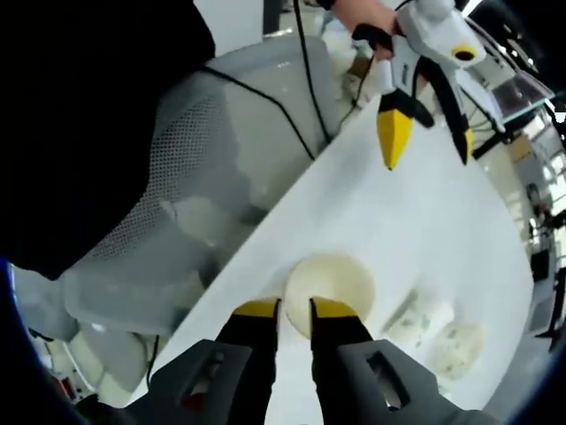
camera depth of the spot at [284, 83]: 189 mm
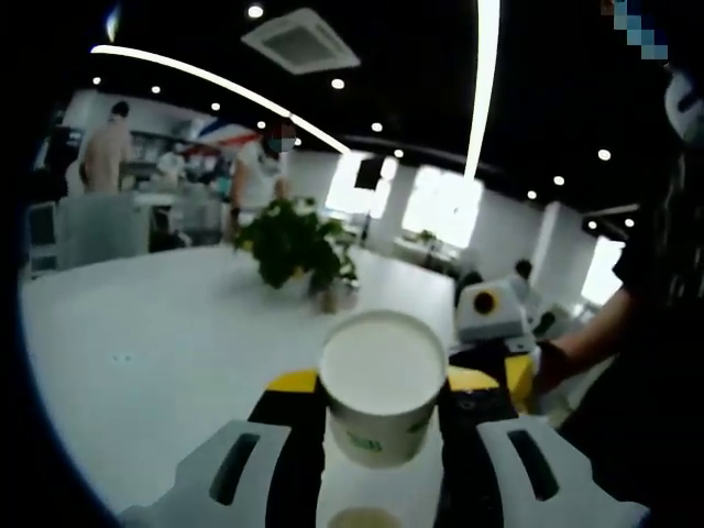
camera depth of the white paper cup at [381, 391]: 80 mm
